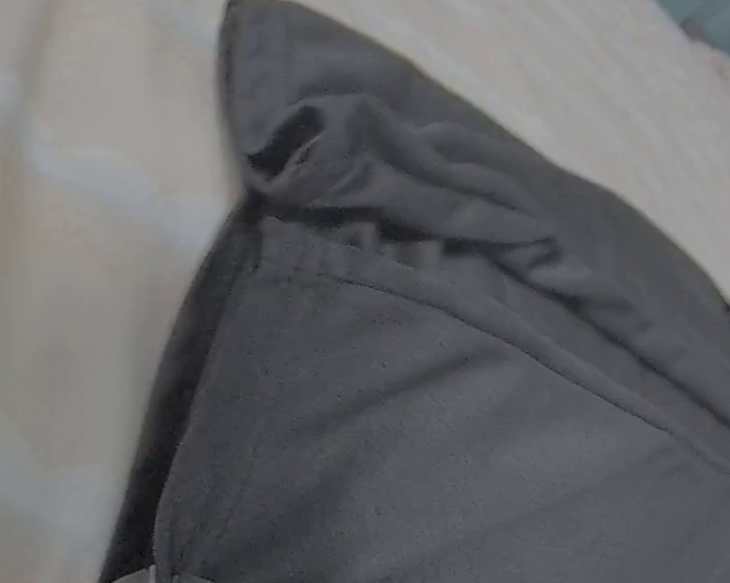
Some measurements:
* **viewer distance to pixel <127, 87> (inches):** 5
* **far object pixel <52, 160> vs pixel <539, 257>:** pixel <539, 257>
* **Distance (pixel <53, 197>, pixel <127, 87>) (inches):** 2
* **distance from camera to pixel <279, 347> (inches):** 5
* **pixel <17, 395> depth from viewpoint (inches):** 3
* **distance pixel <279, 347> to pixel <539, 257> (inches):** 5
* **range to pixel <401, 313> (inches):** 6
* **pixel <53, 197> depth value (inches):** 4
